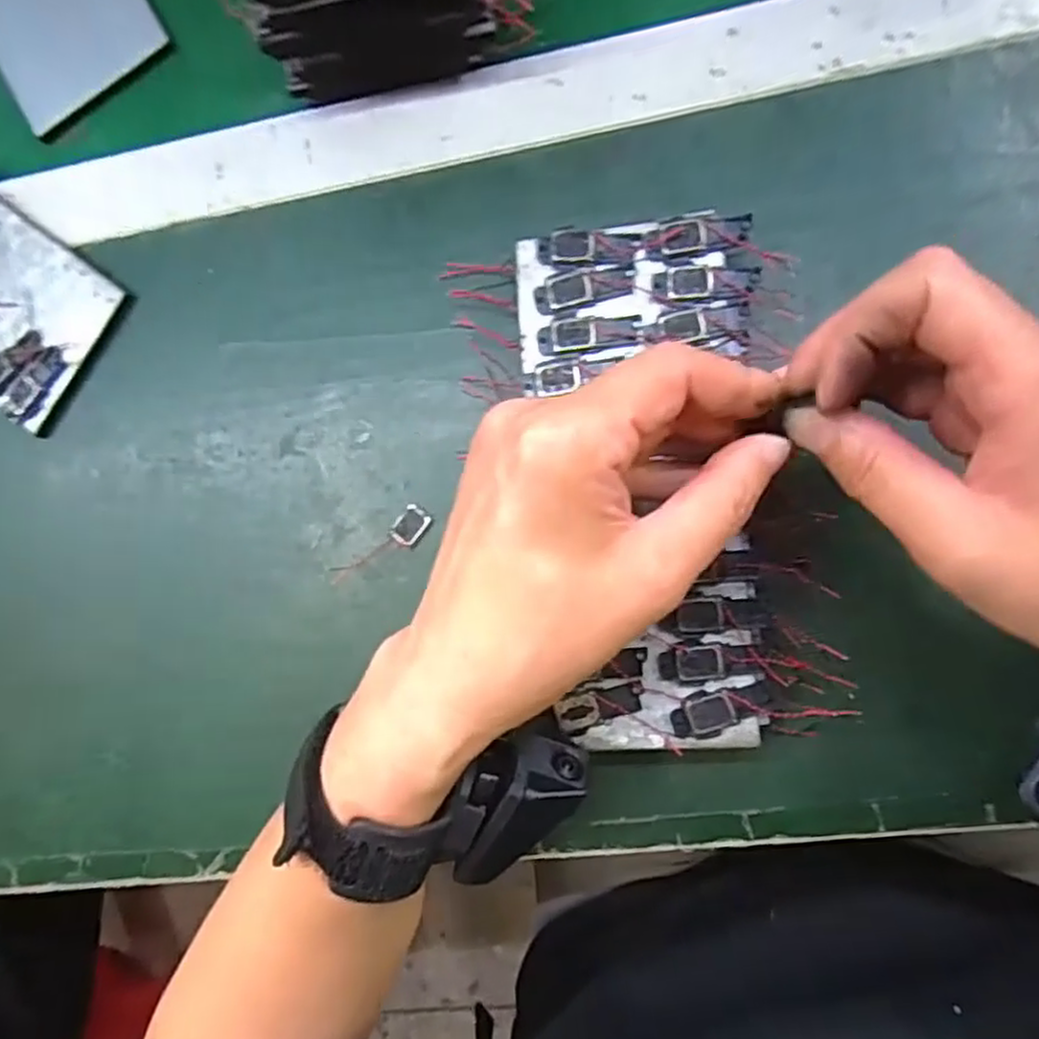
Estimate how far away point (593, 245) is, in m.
0.279
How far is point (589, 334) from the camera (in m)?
0.279
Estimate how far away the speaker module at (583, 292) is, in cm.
28.3
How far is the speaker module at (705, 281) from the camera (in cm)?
27.5
